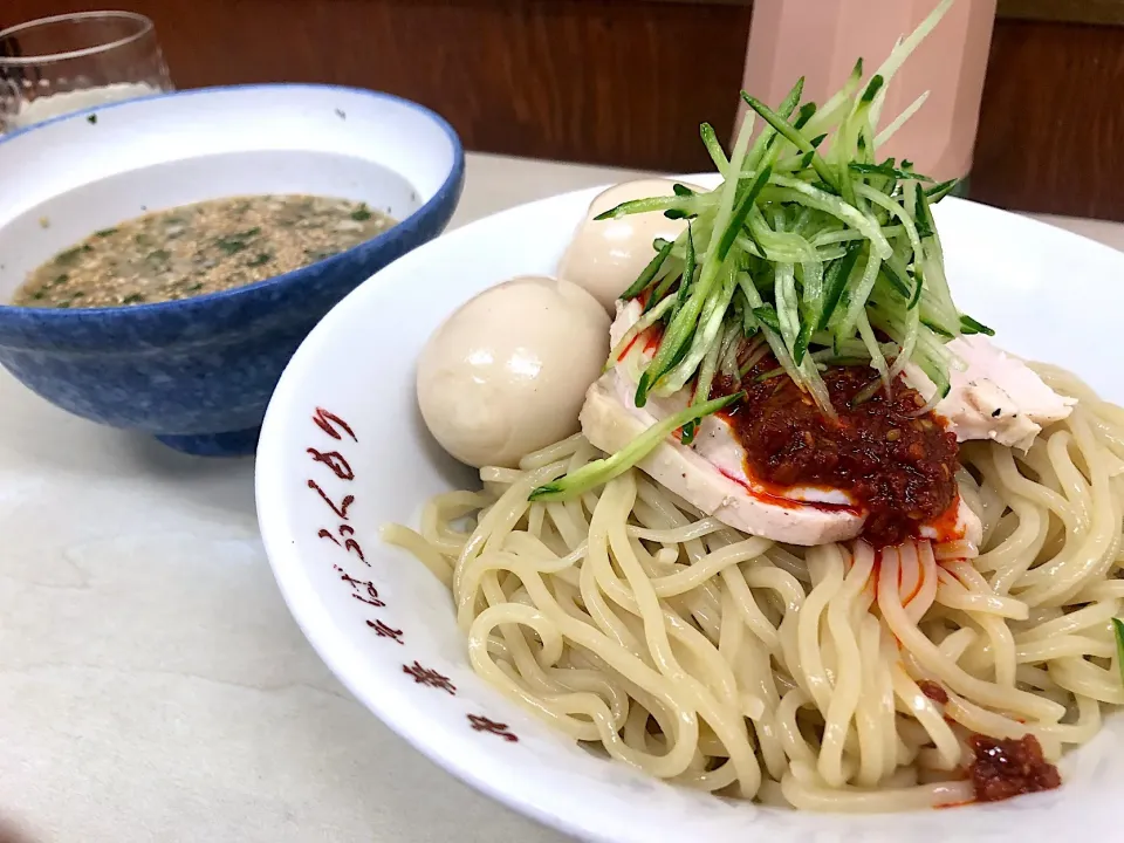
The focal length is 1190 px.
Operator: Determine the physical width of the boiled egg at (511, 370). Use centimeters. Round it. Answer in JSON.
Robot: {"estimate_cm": 4}
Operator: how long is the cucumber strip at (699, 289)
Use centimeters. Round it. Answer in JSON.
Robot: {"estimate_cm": 7}
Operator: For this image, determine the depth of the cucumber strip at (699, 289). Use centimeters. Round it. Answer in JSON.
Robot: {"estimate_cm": 27}
